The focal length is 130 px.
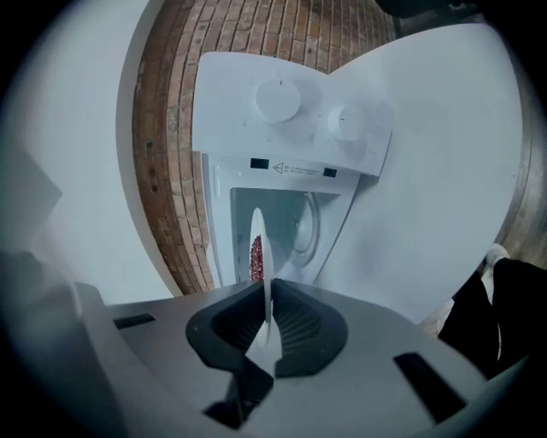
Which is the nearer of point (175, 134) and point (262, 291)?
point (262, 291)

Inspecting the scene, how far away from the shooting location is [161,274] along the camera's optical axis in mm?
561

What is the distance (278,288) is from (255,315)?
0.03 metres

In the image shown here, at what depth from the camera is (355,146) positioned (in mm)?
130

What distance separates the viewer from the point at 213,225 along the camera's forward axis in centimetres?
17.7

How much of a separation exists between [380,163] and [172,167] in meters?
0.67

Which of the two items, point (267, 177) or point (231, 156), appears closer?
point (231, 156)

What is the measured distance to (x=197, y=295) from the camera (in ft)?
0.22

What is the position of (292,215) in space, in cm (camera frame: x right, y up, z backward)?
(6.0, 0.9, -40.6)

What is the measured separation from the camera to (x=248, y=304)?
3.07 inches

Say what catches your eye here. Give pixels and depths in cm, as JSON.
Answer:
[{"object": "turntable", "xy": [306, 223], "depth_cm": 32.2}]

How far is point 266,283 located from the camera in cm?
9.8

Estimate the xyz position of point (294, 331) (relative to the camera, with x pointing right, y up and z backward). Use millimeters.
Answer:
(15, -81, -74)

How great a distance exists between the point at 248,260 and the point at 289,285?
0.36 metres

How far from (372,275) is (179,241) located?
2.694ft

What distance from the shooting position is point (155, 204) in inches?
19.43

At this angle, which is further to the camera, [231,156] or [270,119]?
[231,156]

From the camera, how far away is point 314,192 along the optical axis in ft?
0.90
